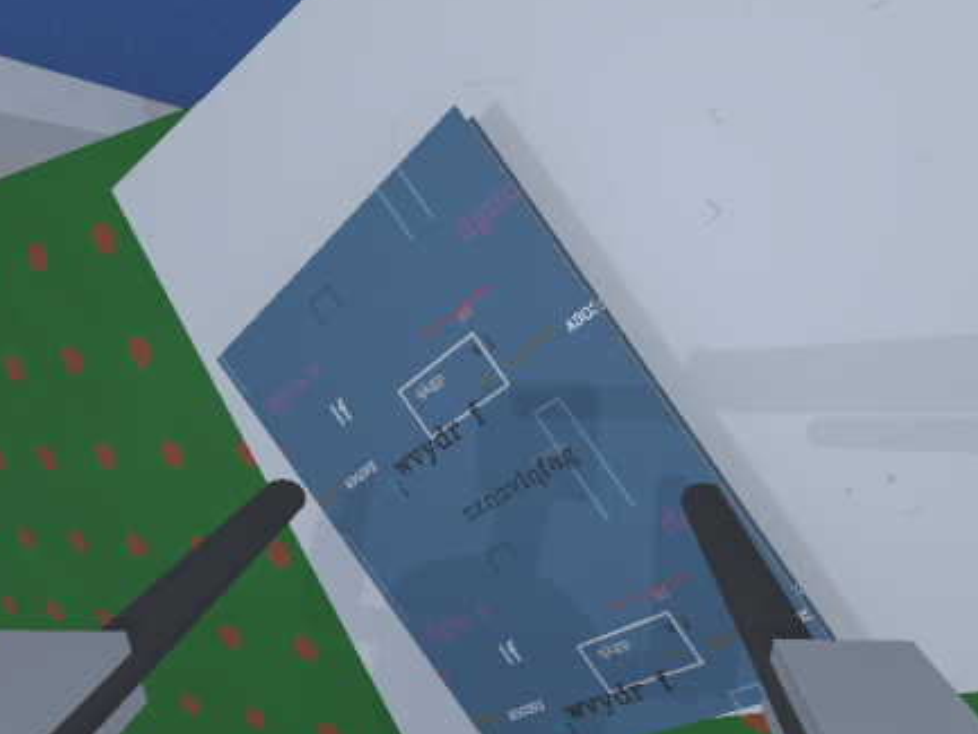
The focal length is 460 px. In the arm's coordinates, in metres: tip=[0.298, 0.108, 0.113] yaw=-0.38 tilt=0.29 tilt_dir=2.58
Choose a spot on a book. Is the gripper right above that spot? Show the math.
Book: pixel (502, 461)
Where the gripper would land: (544, 435)
Gap right in the picture ≈ -0.015 m
Gap up in the picture ≈ -0.013 m
Picture right, in the arm's axes = (cos(yaw), sin(yaw)) = (cos(-0.38), sin(-0.38)) = (0.929, -0.371)
Picture up, in the arm's axes = (-sin(yaw), cos(yaw)) = (0.371, 0.929)
Move = gap right × picture right + gap up × picture up = -0.015 × (0.929, -0.371) + (-0.013) × (0.371, 0.929) = (-0.019, -0.007) m
Goal = tip + move = (0.298, 0.108) + (-0.019, -0.007) = (0.279, 0.101) m
Length of the move = √((-0.019)² + (-0.007)²) = 0.02025 m
Lined up (within 0.02 m)? 0.02025 ≥ 0.02, so no
